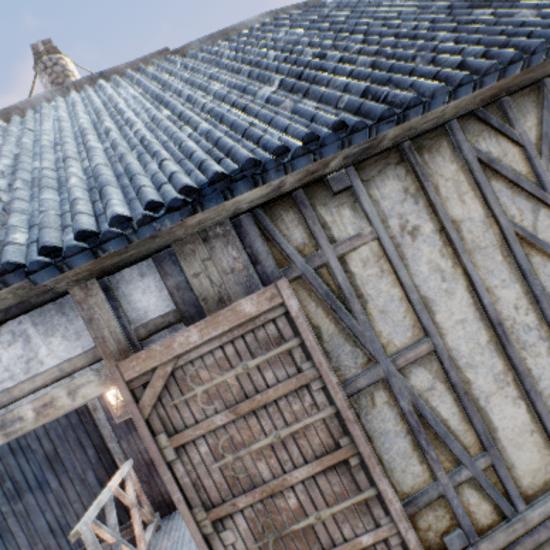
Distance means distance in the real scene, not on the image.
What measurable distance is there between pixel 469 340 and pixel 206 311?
6.14 feet

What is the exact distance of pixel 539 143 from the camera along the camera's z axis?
3525 mm

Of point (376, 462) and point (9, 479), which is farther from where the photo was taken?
point (9, 479)

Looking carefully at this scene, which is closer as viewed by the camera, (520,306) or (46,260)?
(46,260)

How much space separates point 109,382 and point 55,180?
1.48 metres

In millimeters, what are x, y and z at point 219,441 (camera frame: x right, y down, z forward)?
(-330, 996, 2623)

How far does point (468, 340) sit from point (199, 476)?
6.75ft

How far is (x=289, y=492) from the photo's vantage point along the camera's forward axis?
256 cm

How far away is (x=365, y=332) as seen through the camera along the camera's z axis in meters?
3.06

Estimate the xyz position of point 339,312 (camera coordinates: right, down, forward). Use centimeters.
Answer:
(44, 27, 306)

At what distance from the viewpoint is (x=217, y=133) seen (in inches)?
117

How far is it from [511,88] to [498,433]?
96.1 inches

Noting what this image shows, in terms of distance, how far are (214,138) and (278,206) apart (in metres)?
0.60

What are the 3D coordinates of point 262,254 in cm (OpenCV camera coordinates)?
(-8, -12, 306)

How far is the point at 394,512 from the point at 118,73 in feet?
19.8

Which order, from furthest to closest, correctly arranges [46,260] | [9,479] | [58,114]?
1. [9,479]
2. [58,114]
3. [46,260]

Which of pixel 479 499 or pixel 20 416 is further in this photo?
pixel 479 499

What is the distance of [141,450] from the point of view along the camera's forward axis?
7651mm

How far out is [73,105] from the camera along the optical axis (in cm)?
524

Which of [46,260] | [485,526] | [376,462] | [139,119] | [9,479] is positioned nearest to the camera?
[46,260]

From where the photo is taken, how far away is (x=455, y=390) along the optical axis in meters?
3.08

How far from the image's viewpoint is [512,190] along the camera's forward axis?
343 centimetres

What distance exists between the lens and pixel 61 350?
2.83 metres
